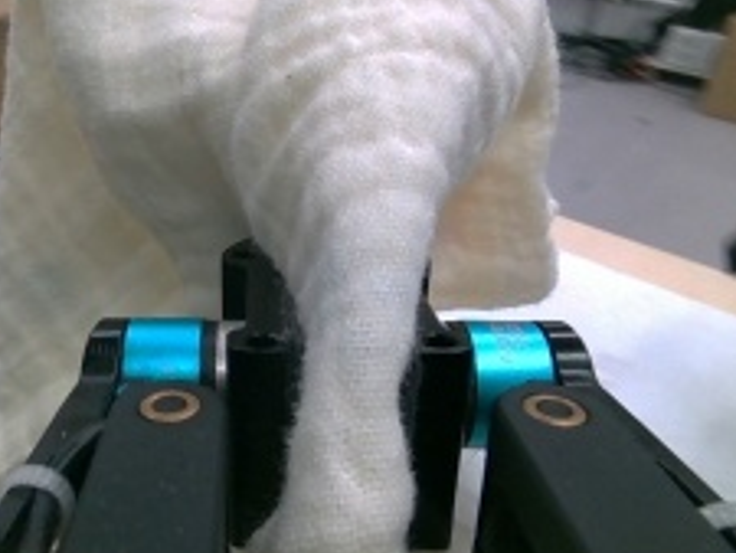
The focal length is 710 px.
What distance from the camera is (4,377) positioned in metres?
0.121

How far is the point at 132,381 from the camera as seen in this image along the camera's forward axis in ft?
0.272

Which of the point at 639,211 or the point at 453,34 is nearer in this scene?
the point at 453,34

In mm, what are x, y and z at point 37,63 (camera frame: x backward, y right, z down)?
(-112, -55, -36)

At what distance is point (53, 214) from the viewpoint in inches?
4.82

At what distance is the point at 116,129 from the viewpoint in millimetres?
100

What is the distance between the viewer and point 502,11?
97 millimetres

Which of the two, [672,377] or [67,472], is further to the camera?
[672,377]

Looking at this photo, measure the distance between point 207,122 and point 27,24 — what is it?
0.043m

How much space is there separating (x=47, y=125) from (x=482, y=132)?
7.3cm

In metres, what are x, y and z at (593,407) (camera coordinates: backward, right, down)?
(-0.079, 0.023, 0.014)

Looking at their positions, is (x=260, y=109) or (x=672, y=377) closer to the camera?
(x=260, y=109)

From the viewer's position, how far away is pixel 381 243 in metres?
0.080

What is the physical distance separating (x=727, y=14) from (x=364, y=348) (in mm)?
3735

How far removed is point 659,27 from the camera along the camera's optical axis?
3598 millimetres

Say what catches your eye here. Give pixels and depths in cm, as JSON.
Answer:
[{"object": "cloth", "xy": [325, 165], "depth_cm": 8.1}]

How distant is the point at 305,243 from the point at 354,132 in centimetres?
1.4

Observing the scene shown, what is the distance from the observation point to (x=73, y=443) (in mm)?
70
